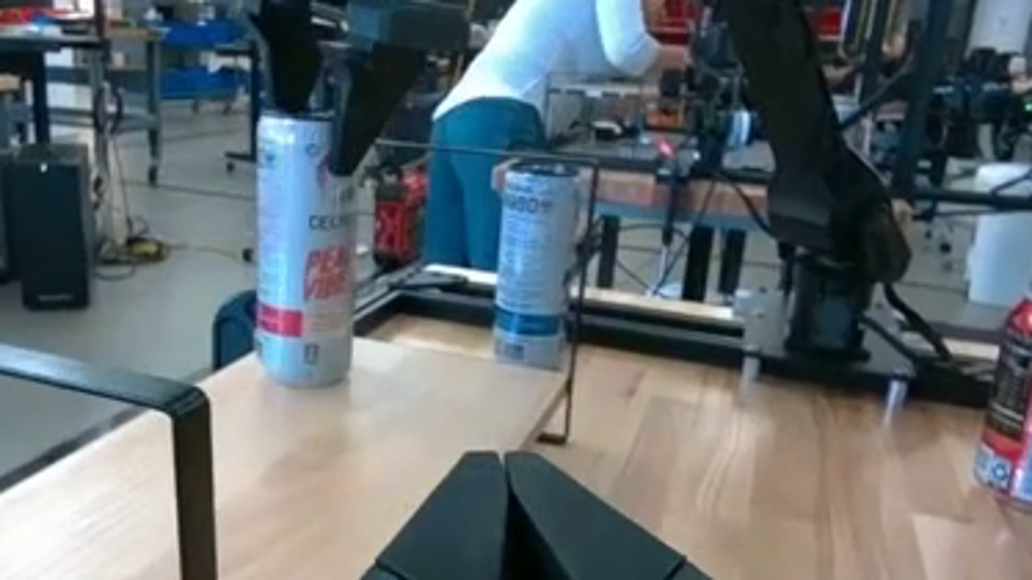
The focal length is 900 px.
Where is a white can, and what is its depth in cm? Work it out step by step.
Pixel: (304, 238)
Opposite edges: (306, 117), (306, 385)
Span in pixels = 385 − 117 = 268 px
Real span ≈ 15.5 cm
Distance from the camera = focal length × real span / span in pixels = 900 × 15.5 / 268 = 52.1 cm
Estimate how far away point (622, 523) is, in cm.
8.4
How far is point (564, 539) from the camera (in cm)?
8.1
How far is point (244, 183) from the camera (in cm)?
521.9
